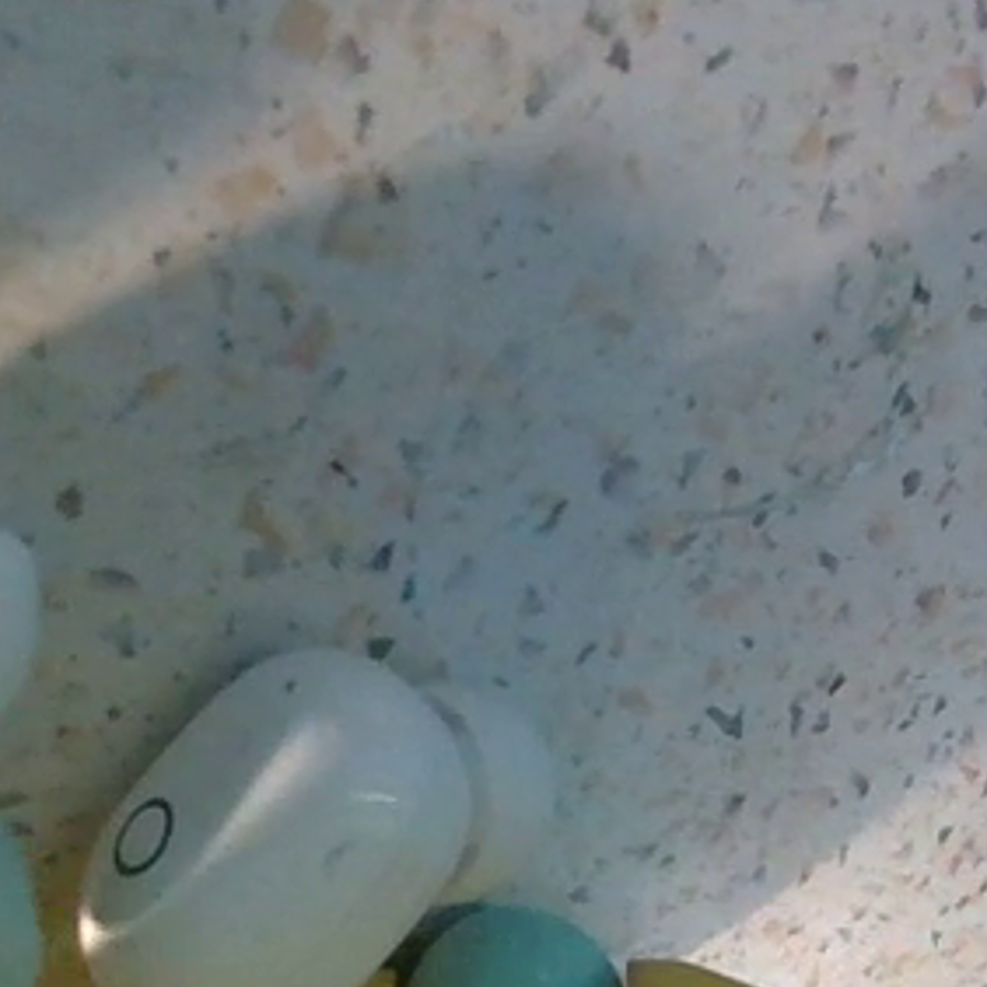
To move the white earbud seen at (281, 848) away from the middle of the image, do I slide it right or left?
Left
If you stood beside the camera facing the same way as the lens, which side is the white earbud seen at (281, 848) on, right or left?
Left
